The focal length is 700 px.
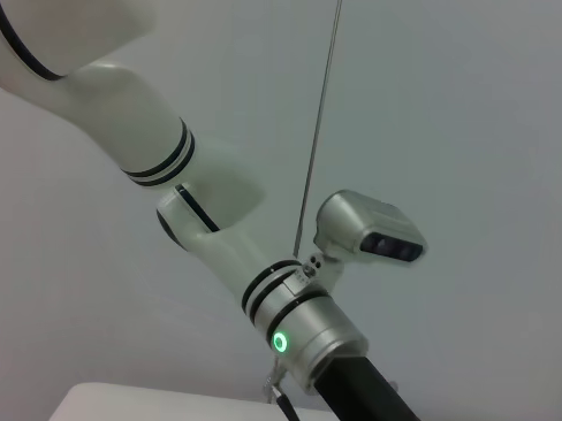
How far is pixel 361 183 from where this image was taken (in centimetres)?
77.2

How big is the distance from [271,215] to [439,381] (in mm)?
273

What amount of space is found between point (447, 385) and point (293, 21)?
1.467 feet

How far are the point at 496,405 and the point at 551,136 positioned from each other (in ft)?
1.038

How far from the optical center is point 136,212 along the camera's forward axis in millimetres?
772

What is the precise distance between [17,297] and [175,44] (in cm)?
32.3

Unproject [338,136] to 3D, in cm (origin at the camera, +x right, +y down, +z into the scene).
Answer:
(6.3, -8.2, 76.5)

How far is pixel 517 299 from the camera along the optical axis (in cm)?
79.2

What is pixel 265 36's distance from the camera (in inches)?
29.53

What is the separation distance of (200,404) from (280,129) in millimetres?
308

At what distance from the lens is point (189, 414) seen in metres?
0.726

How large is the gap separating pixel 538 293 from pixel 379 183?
225 millimetres

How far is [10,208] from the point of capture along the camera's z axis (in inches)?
30.27

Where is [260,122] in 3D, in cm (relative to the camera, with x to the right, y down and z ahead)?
(-2.2, -9.6, 76.1)

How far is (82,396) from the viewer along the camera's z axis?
0.723m

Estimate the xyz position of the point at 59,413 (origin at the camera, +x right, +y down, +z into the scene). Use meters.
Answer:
(-0.209, 0.192, 0.679)

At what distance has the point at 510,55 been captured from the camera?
29.98 inches

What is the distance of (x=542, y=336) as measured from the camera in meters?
0.798
